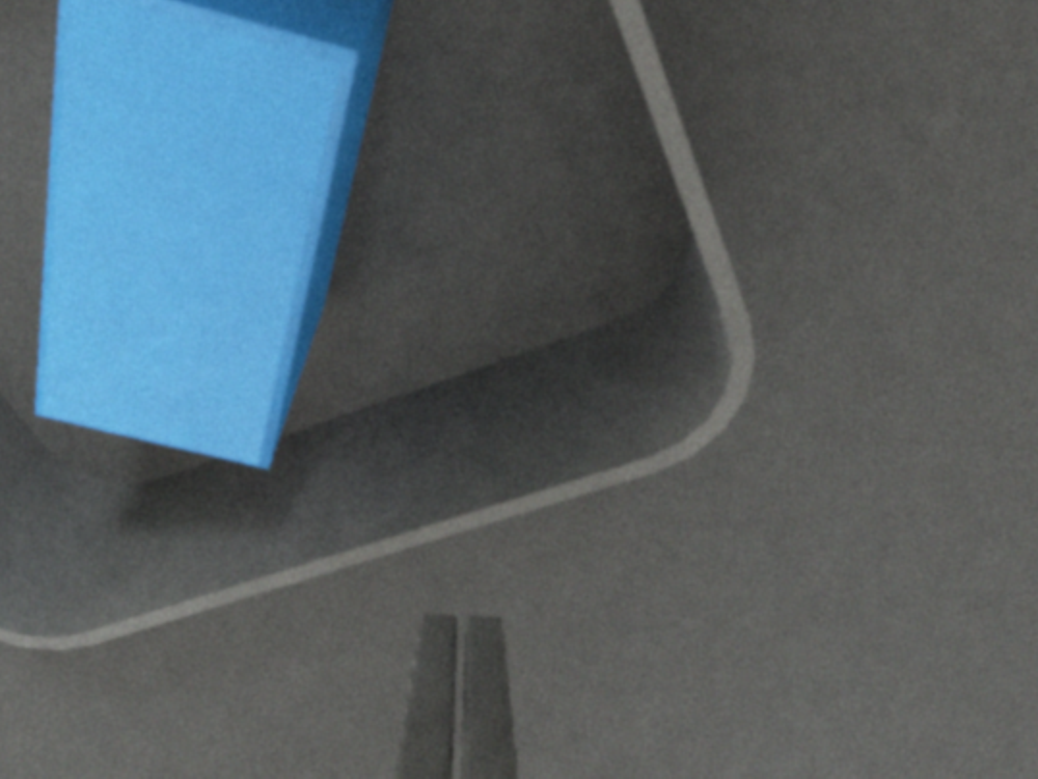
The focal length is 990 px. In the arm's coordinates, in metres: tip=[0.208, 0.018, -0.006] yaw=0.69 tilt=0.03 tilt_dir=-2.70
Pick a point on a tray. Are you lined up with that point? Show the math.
Tray: pixel (450, 270)
Spot straight below the gripper: (476, 398)
Gap right in the image ≈ -0.005 m
Gap up in the image ≈ 0.026 m
Image right, in the arm's axes = (cos(yaw), sin(yaw)) = (cos(0.69), sin(0.69)) = (0.771, 0.637)
Image up, in the arm's axes = (-sin(yaw), cos(yaw)) = (-0.637, 0.771)
Move = gap right · image right + gap up · image up = -0.005 · (0.771, 0.637) + 0.026 · (-0.637, 0.771) = (-0.020, 0.017) m
New position = tip + move = (0.208, 0.018) + (-0.020, 0.017) = (0.188, 0.035) m
Length of the move = √((-0.020)² + 0.017²) = 0.026 m
Lined up (within 0.02 m)? 0.026 ≥ 0.02, so no
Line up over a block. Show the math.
Block: pixel (201, 176)
Spot straight below the gripper: (476, 398)
Gap right in the image ≈ -0.028 m
Gap up in the image ≈ 0.058 m
Image right, in the arm's axes = (cos(yaw), sin(yaw)) = (cos(0.69), sin(0.69)) = (0.771, 0.637)
Image up, in the arm's axes = (-sin(yaw), cos(yaw)) = (-0.637, 0.771)
Move = gap right · image right + gap up · image up = -0.028 · (0.771, 0.637) + 0.058 · (-0.637, 0.771) = (-0.059, 0.027) m
New position = tip + move = (0.208, 0.018) + (-0.059, 0.027) = (0.149, 0.045) m
Length of the move = √((-0.059)² + 0.027²) = 0.065 m
Lined up to begin with (within 0.02 m)? 0.065 ≥ 0.02, so no
